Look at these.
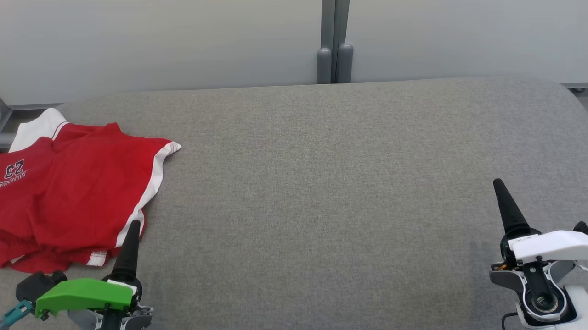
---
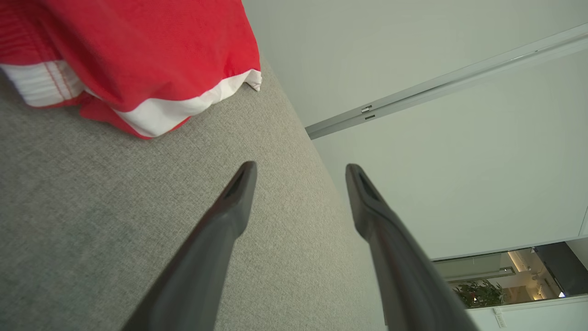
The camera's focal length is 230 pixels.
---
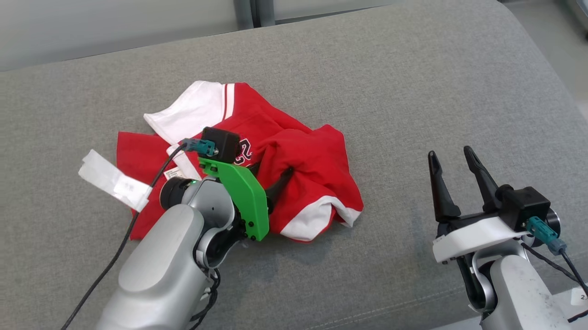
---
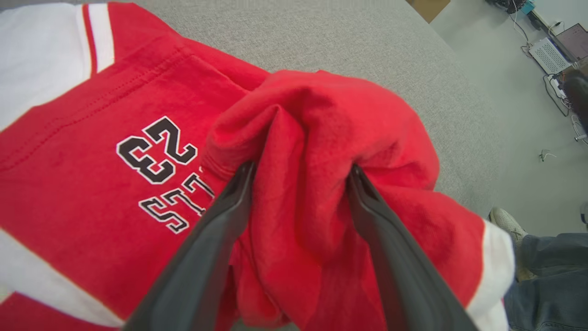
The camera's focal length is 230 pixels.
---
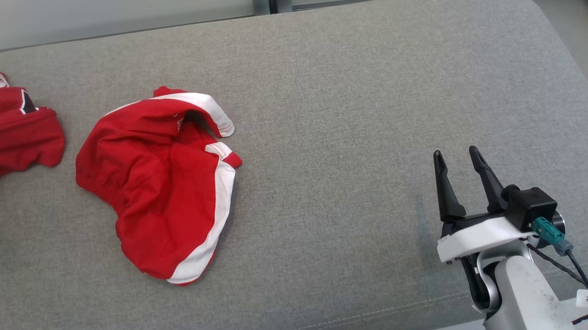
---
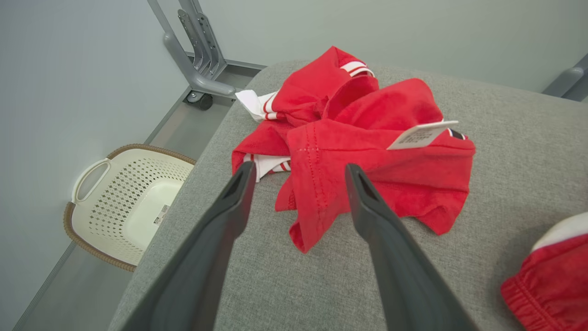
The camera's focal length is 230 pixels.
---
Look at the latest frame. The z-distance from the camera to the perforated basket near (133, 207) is 0.59 metres.
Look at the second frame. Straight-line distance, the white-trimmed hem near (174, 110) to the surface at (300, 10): 0.59 metres.
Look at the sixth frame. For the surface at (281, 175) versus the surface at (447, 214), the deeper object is the surface at (281, 175).
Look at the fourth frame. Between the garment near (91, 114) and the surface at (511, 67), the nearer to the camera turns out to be the garment near (91, 114).
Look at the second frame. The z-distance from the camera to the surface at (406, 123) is 0.76 metres.
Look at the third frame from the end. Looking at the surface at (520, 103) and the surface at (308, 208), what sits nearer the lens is the surface at (308, 208).
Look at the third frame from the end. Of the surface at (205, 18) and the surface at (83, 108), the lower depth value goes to the surface at (83, 108).
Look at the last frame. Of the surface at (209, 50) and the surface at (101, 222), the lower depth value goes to the surface at (101, 222).
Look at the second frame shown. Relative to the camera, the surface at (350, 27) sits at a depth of 0.60 metres.
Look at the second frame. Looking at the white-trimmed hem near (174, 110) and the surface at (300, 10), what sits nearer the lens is the white-trimmed hem near (174, 110).
